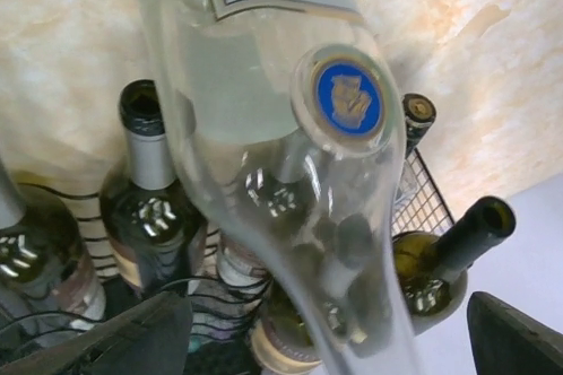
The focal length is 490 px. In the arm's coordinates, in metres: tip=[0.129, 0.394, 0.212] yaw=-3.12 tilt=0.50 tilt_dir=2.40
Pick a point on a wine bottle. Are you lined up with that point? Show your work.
Wine bottle: pixel (22, 256)
Spot straight below the gripper: (311, 265)
Gap right in the picture ≈ -0.159 m
Gap up in the picture ≈ -0.150 m
Picture right, in the arm's axes = (cos(yaw), sin(yaw)) = (cos(-3.12), sin(-3.12)) = (-1.000, -0.022)
Picture up, in the arm's axes = (-sin(yaw), cos(yaw)) = (0.022, -1.000)
Move = gap right × picture right + gap up × picture up = -0.159 × (-1.000, -0.022) + (-0.150) × (0.022, -1.000) = (0.156, 0.153) m
New position = tip + move = (0.129, 0.394) + (0.156, 0.153) = (0.285, 0.547) m
Length of the move = √(0.156² + 0.153²) = 0.219 m
Lined up (within 0.02 m)? 0.219 ≥ 0.02, so no
